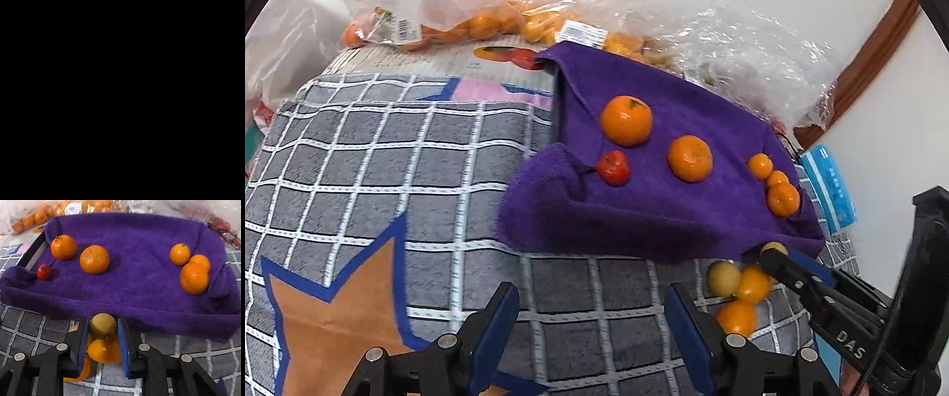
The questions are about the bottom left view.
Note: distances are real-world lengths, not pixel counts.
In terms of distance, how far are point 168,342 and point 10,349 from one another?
0.20 m

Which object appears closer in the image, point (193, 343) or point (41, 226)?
point (193, 343)

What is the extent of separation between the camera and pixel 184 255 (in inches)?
7.14

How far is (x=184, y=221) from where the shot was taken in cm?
22.1

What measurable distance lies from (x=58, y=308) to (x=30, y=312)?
2.43 inches

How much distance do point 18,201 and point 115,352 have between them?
39.2cm

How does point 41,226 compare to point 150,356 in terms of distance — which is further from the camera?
point 41,226

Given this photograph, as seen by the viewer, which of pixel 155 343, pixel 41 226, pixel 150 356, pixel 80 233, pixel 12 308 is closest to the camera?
pixel 150 356

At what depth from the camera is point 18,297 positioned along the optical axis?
150 millimetres

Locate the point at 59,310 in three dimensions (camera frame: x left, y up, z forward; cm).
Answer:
(6.9, -1.5, 14.8)

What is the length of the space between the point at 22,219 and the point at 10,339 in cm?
32.7

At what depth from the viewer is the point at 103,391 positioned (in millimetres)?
122

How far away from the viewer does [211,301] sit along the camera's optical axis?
0.16m

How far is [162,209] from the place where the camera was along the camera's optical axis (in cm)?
24.9

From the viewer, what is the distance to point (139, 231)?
0.806 ft

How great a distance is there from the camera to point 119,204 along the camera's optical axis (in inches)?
9.93

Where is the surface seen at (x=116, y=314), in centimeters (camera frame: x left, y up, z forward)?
(0.4, -1.6, 13.4)

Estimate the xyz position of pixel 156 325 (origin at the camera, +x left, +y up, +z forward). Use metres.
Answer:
(-0.037, -0.028, 0.139)

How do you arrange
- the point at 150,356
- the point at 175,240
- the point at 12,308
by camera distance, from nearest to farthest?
the point at 150,356 → the point at 12,308 → the point at 175,240

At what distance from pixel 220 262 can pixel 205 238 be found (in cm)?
6.6

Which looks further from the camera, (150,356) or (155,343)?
(155,343)

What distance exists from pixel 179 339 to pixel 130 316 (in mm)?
68

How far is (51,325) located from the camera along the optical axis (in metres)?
0.16
